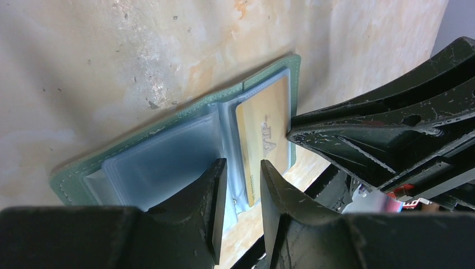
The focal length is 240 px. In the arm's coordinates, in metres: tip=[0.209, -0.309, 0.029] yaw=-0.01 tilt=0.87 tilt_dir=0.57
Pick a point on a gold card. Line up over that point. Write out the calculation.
Gold card: at (262, 112)
Where the gripper would land: (232, 161)
Error right in the image ≈ 0.027 m
Error up in the image ≈ 0.026 m
Image right, in the arm's axes = (cos(yaw), sin(yaw)) = (cos(-0.01), sin(-0.01)) = (1.000, -0.010)
Image up, in the arm's axes = (-sin(yaw), cos(yaw)) = (0.010, 1.000)
Move = error right × image right + error up × image up = 0.027 × (1.000, -0.010) + 0.026 × (0.010, 1.000) = (0.027, 0.026) m
New position = tip + move = (0.209, -0.309) + (0.027, 0.026) = (0.236, -0.283) m
Length of the move = √(0.027² + 0.026²) = 0.037 m
Already lined up (within 0.02 m)? 0.037 ≥ 0.02, so no
